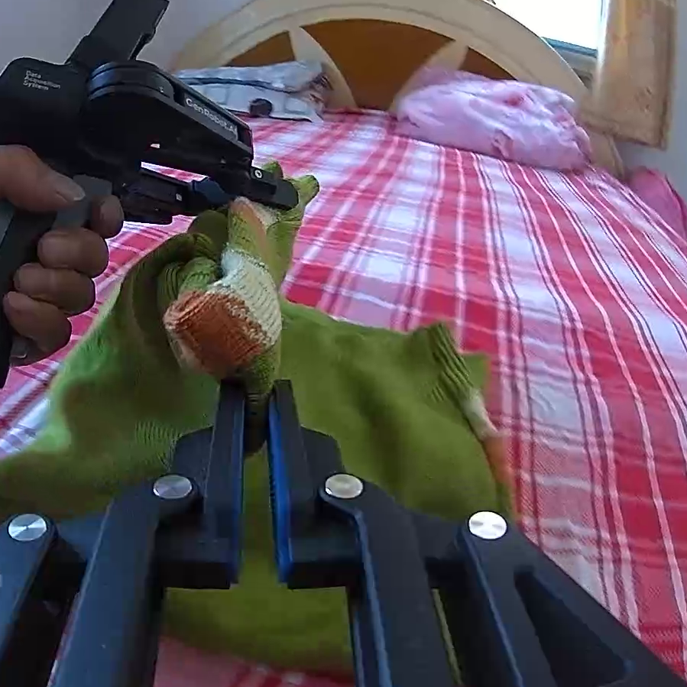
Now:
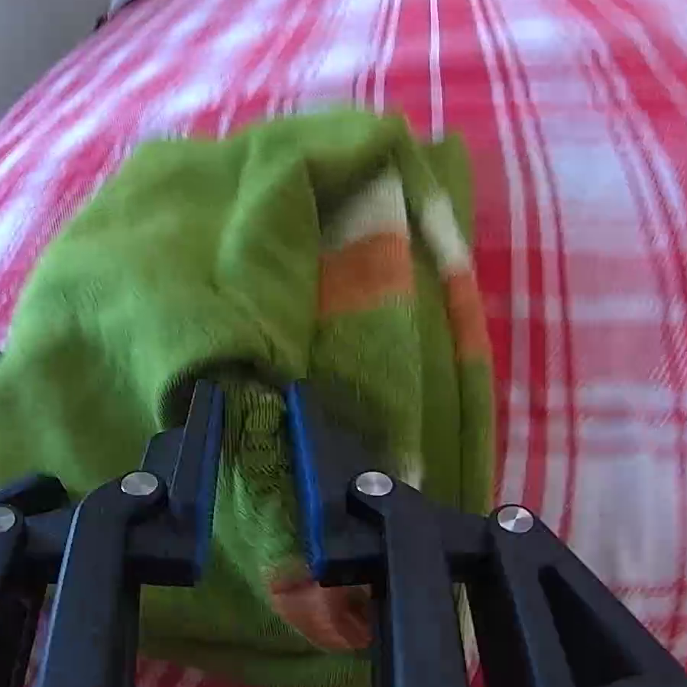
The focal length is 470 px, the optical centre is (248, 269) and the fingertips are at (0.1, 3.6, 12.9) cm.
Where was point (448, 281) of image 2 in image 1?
[486, 439]
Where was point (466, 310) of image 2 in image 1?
[498, 457]
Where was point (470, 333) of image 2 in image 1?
[502, 471]
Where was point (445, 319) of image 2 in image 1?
[486, 459]
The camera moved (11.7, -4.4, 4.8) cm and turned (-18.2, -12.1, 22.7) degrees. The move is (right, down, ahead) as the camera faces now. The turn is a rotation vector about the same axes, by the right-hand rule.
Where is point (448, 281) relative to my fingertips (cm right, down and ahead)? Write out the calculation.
Match in image 1: (486, 439)
Lens distortion: too large to triangulate
Depth ≈ 15.3 cm
Right of the camera ≈ 7.0 cm
Down from the camera ≈ 0.4 cm
Offset = (right, down, depth) - fingertips = (7.0, 0.4, 15.3) - (0.1, 3.6, 12.9) = (6.9, -3.2, 2.4) cm
Between the fingers? no
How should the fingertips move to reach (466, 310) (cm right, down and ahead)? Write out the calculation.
Match in image 1: (498, 457)
Lens distortion: too large to triangulate
Depth ≈ 14.4 cm
Right of the camera ≈ 7.3 cm
Down from the camera ≈ 1.4 cm
Offset = (right, down, depth) - fingertips = (7.3, 1.4, 14.4) - (0.1, 3.6, 12.9) = (7.2, -2.2, 1.5) cm
Between the fingers? no
